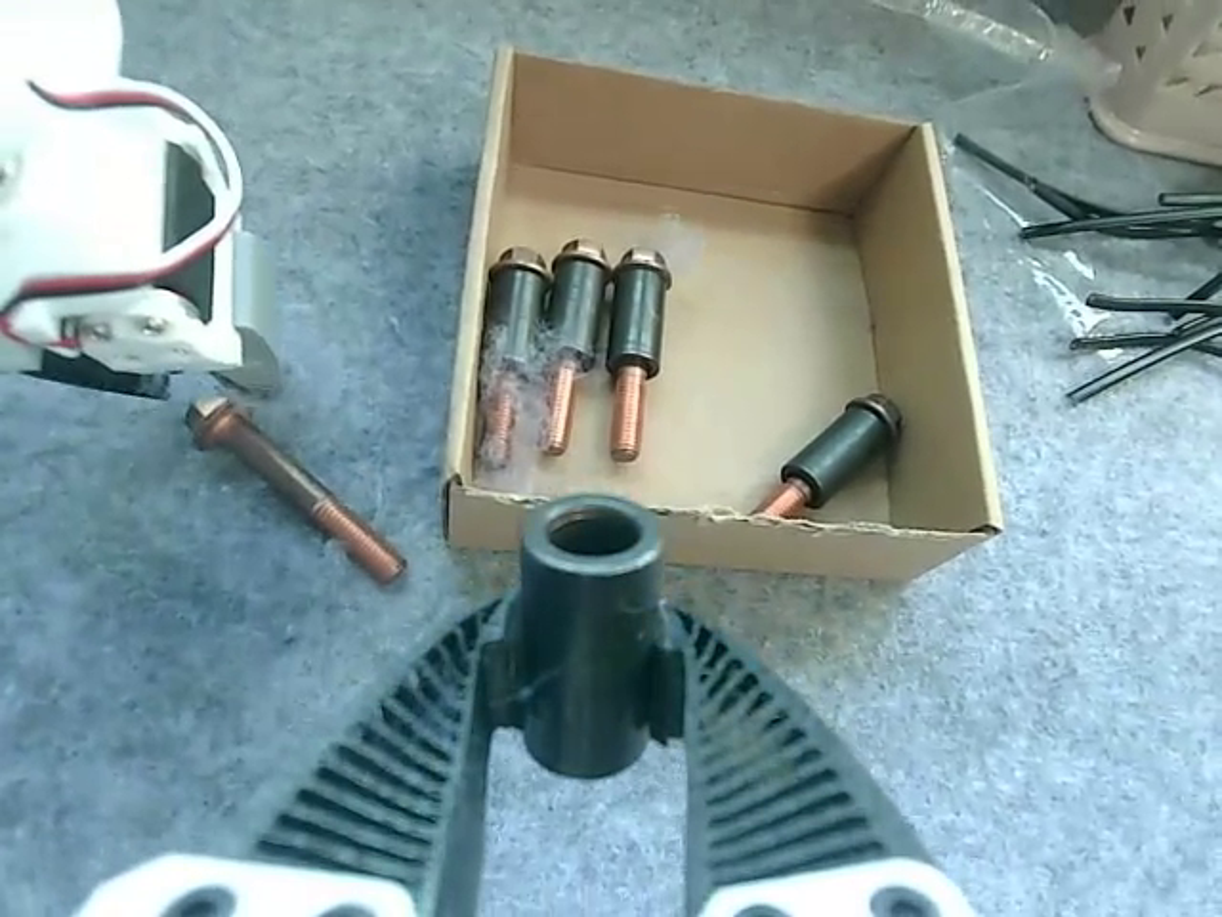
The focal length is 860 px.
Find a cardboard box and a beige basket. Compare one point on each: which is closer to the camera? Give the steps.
Cardboard box: at (816, 295), depth ≈ 32.4 cm
Beige basket: at (1165, 100), depth ≈ 38.0 cm
Depths: 32.4 < 38.0
Closer: cardboard box
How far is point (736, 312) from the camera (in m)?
0.313
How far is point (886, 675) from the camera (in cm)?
26.9
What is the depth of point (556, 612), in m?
0.112
